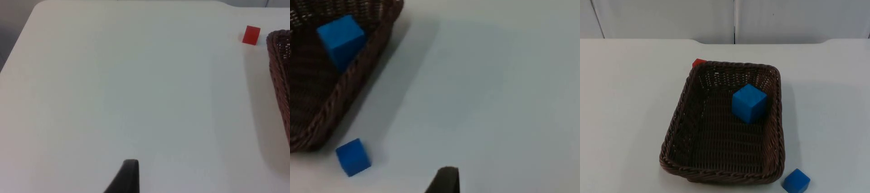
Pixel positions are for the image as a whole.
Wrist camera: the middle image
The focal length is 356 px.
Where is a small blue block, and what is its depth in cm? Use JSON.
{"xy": [352, 157], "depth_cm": 41.3}
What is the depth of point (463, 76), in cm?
52.3
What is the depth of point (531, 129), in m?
0.46
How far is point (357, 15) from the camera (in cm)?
58.5
